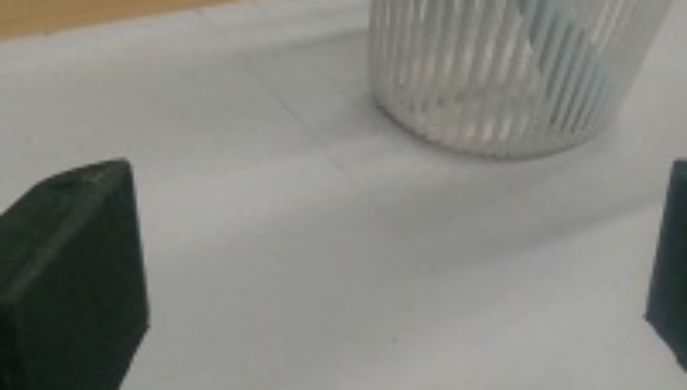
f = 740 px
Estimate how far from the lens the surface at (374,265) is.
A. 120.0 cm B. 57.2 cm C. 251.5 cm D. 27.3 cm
D
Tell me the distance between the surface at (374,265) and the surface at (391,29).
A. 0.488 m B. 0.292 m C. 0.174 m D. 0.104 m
D
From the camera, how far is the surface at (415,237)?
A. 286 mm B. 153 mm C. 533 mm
A
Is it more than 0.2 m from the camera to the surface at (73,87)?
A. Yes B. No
A
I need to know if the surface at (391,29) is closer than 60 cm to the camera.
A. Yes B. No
A
